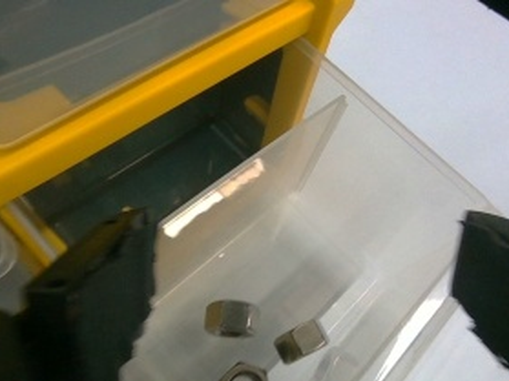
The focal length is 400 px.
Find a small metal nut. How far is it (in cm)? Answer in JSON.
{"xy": [303, 339], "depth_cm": 16.1}
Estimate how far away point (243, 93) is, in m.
0.198
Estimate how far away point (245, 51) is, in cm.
13.2
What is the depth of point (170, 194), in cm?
21.6
